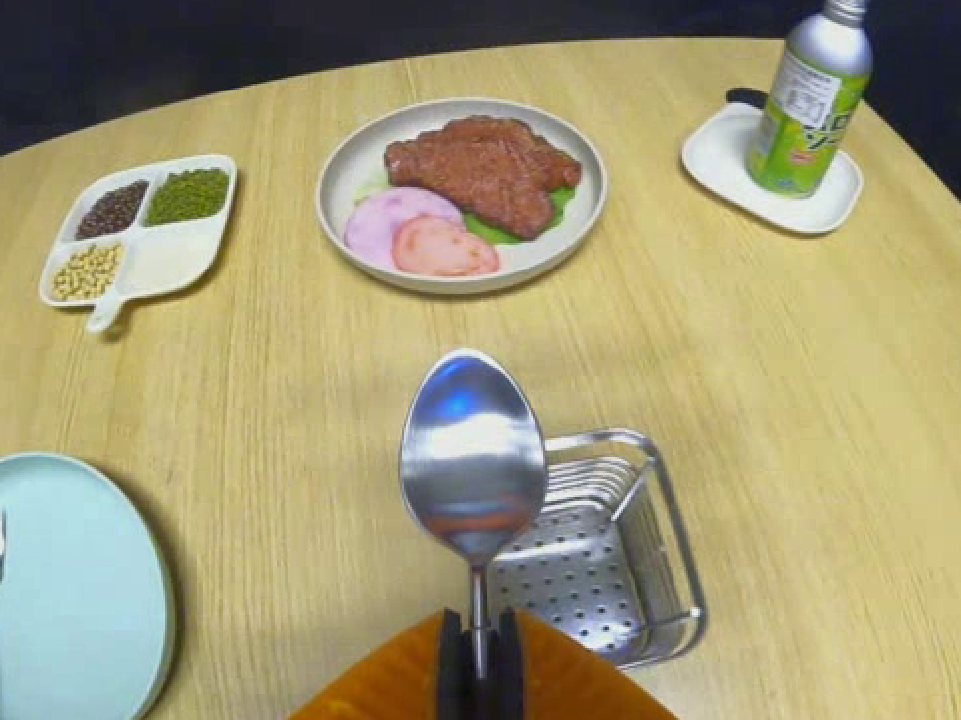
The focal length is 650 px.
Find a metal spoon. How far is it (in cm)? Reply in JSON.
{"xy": [472, 458], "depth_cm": 16.2}
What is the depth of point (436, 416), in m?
0.17
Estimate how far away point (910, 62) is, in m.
0.66
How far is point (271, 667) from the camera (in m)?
0.29
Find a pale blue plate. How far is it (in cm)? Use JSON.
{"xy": [68, 601], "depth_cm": 30.2}
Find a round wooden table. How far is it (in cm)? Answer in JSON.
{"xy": [884, 408], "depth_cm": 35.2}
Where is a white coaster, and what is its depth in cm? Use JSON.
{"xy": [812, 213], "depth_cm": 44.1}
